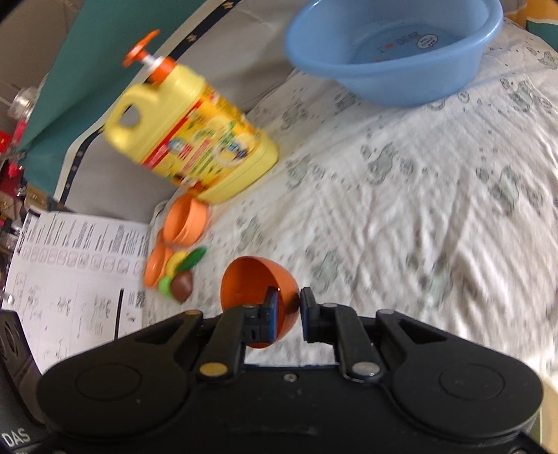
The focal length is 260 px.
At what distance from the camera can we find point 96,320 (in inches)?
18.00

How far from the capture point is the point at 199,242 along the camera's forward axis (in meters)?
0.400

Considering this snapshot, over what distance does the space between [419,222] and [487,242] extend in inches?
2.54

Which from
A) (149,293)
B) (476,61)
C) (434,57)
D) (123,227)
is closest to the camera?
(434,57)

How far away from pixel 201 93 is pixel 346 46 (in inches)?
9.00

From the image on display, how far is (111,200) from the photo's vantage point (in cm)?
57.9

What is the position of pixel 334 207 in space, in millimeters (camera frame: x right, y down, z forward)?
(48, -25, 270)

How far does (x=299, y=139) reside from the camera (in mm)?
342

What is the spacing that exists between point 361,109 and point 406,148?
0.296 ft

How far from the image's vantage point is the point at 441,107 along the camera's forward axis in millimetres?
220

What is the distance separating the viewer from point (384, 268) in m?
0.214

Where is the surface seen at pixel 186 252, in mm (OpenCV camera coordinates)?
(-171, 36, 408)

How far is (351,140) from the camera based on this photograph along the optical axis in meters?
0.284

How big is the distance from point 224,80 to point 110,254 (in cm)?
51.4

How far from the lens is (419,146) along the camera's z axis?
22.9 cm

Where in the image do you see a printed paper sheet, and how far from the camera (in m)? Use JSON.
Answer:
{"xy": [77, 272], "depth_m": 0.498}

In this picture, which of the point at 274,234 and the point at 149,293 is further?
the point at 149,293

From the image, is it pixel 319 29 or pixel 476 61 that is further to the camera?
pixel 319 29
